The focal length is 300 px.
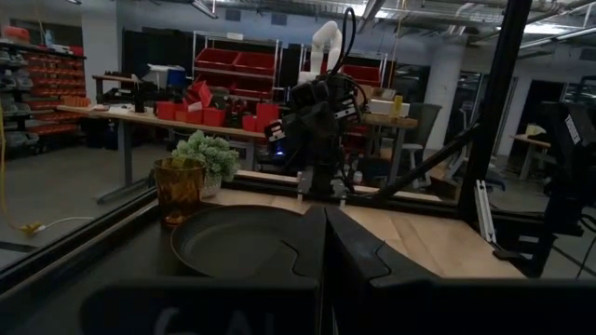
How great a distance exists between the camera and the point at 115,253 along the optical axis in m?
0.434

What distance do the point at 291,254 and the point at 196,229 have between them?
18.77 inches

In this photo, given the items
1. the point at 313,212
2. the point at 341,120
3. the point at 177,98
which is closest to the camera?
the point at 313,212

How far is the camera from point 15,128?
337.3cm

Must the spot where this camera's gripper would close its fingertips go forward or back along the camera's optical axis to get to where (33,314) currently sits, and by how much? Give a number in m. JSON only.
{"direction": "forward", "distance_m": 0.200}

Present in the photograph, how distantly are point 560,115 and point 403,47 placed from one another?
4.587 meters

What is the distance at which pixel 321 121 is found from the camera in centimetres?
52.7

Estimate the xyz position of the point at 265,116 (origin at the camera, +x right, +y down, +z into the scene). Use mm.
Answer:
(-255, -397, 2240)

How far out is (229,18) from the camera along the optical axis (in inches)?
184.72

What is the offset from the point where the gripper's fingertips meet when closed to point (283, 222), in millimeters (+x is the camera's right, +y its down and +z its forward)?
(-42, 80, 463)

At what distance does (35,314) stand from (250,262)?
24.4 centimetres

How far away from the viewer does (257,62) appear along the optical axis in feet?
12.642

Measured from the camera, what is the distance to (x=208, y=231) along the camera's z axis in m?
0.520

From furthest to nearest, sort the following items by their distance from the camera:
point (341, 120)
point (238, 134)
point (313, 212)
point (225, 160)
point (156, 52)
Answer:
1. point (156, 52)
2. point (238, 134)
3. point (225, 160)
4. point (341, 120)
5. point (313, 212)

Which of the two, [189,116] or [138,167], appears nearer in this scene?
[189,116]

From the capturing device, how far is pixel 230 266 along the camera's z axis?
43.4cm

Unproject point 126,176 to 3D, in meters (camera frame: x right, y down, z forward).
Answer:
(-1.611, 0.056, 2.775)

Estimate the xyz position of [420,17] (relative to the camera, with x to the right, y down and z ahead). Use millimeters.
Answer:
(1846, -2353, 4592)

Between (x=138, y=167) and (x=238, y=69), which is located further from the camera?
(x=238, y=69)

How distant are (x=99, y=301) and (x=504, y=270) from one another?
639 millimetres

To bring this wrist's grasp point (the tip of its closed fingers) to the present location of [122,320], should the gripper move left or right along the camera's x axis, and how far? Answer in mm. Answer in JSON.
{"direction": "left", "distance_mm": 31}

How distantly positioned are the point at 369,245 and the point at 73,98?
11.069 ft

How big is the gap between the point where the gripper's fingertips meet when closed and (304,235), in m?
0.032

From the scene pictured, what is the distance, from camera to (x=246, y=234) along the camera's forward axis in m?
0.536

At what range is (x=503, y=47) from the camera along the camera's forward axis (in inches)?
25.18

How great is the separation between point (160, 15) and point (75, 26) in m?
1.262

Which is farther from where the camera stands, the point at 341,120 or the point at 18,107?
the point at 18,107
